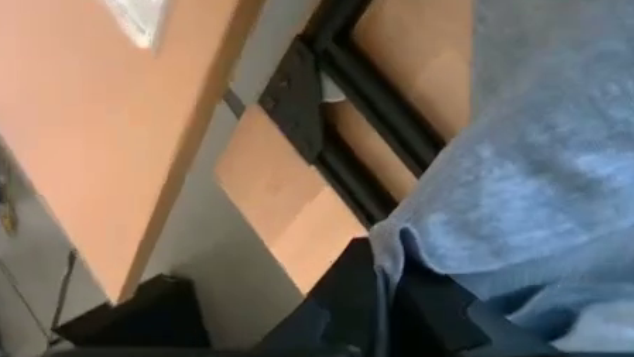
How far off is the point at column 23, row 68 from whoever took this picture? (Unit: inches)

Maybe 23.7 inches.

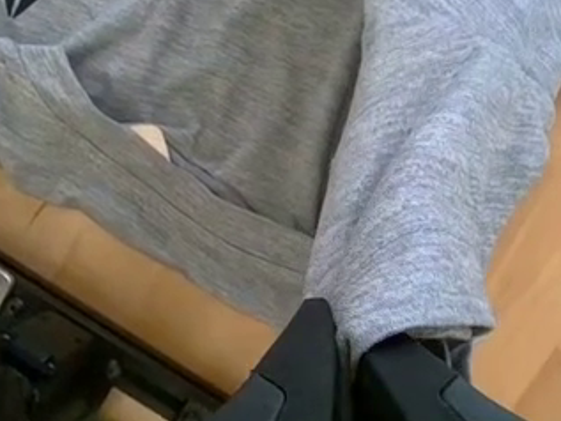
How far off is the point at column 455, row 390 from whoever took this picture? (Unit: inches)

Maybe 2.7 inches.

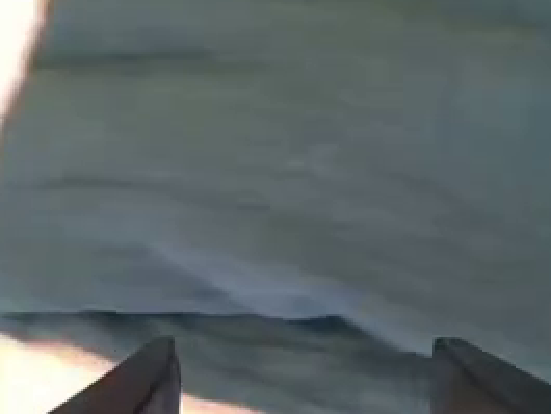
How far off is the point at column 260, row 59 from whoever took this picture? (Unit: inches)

Maybe 8.3 inches.

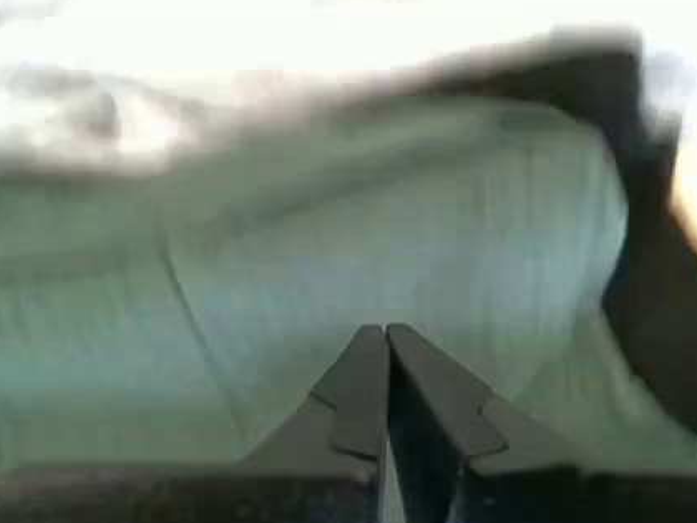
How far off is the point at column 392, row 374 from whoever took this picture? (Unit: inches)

Maybe 3.4 inches.

